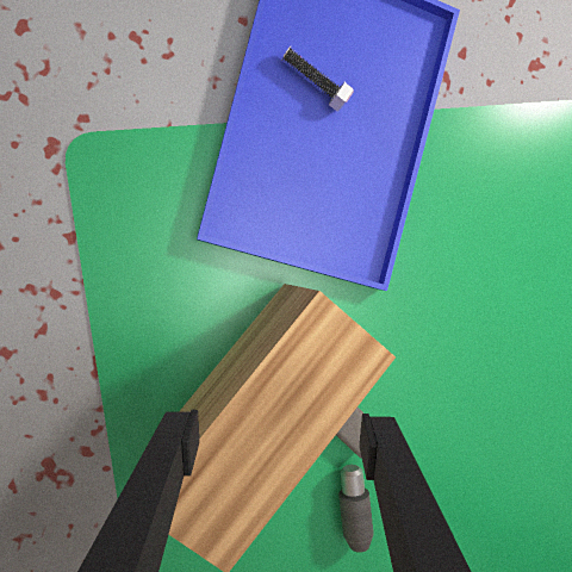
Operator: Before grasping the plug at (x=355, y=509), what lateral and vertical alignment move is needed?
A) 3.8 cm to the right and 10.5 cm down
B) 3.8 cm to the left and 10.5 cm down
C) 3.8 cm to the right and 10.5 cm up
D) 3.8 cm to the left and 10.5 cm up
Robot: A
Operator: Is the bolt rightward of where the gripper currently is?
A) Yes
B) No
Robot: A
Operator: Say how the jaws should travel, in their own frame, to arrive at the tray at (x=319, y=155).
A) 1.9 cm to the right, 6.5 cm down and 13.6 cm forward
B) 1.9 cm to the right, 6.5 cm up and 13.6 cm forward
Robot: B
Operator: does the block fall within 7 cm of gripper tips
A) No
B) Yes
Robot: B
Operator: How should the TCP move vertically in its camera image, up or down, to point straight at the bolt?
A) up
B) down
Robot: A
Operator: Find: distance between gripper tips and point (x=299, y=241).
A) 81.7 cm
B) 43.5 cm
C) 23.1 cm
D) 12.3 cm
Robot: D
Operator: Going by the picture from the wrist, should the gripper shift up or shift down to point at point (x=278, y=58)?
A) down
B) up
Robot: B
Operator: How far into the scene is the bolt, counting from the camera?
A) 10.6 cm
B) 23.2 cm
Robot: B
